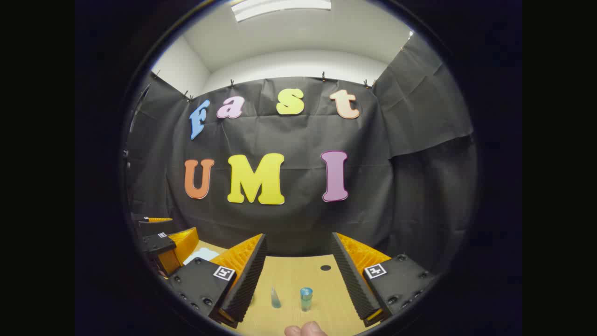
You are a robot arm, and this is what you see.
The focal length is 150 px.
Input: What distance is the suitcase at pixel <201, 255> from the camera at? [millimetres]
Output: 742 mm.
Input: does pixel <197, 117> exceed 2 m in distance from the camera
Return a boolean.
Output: False
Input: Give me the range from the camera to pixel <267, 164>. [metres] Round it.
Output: 0.87 m.
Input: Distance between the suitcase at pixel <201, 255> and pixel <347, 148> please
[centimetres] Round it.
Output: 121 cm.
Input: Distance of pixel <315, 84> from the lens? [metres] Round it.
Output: 0.89 m.
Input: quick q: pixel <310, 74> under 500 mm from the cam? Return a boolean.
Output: False
